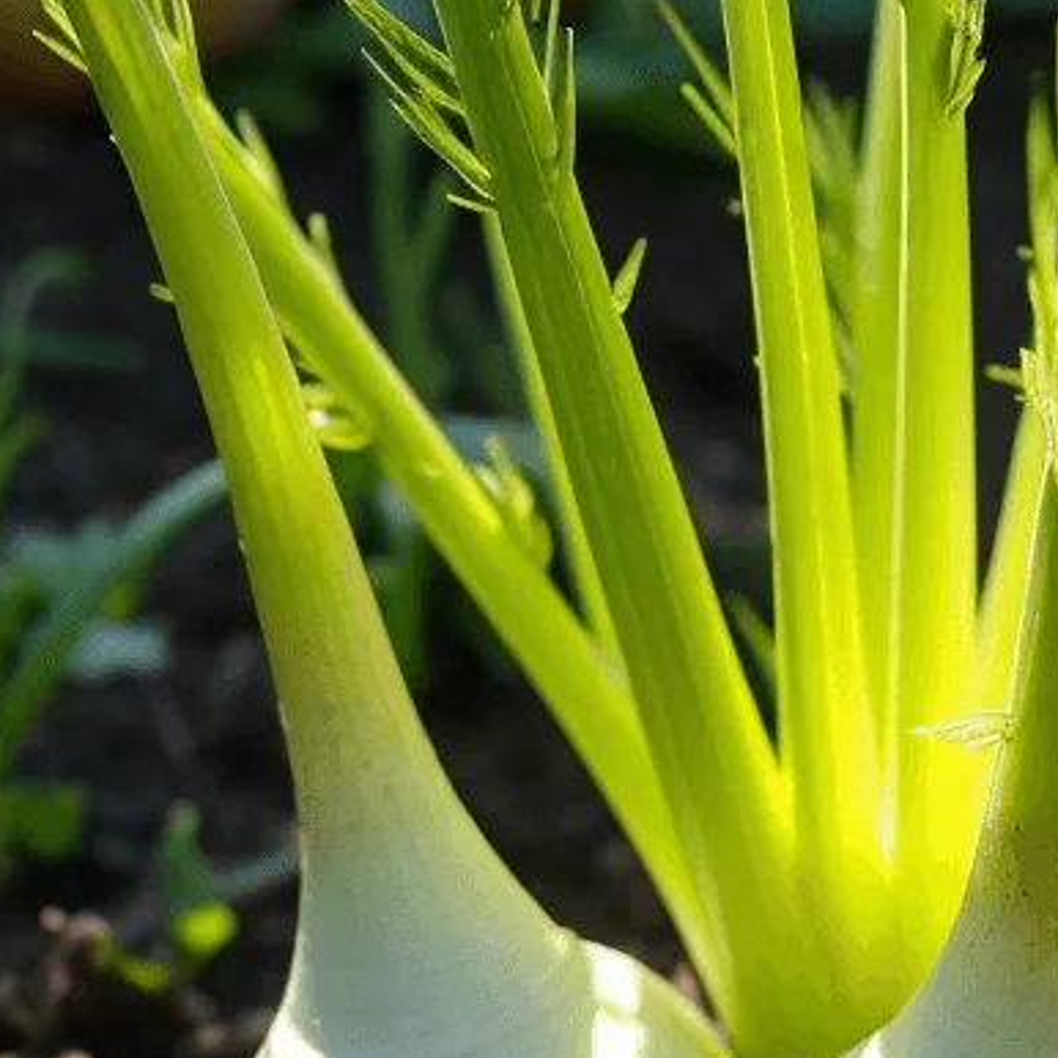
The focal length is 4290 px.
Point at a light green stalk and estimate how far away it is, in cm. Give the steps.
Pixel: (464, 527)
Edges: (204, 97), (708, 966)
Size in pixels = √((708 - 204)² + (966 - 97)²) = 1005 px
Real size ≈ 16.8 cm
Distance = focal length · real size / size in pixels = 4290 · 16.8 / 1005 = 71.7 cm
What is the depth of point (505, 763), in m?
0.983
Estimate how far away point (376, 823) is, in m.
0.688
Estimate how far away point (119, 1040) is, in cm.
86.3
